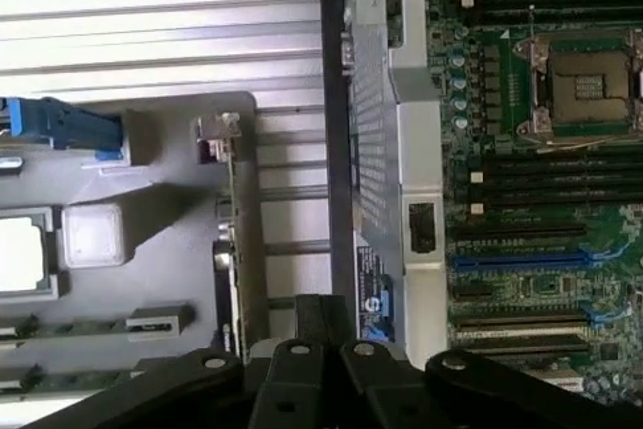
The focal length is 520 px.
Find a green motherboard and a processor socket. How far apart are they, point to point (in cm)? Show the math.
Green motherboard: at (568, 60), depth ≈ 35.3 cm
Processor socket: at (592, 84), depth ≈ 35.3 cm
Offset across the image ≈ 2.3 cm
Depth offset = 35.3 − 35.3 = 0.0 cm
Straight-line distance = √(offset across the image² + depth offset²) = √(2.3² + 0.0²) = 2.3 cm
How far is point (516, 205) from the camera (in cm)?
35.4
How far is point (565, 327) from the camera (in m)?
0.354
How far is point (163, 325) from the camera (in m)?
0.352
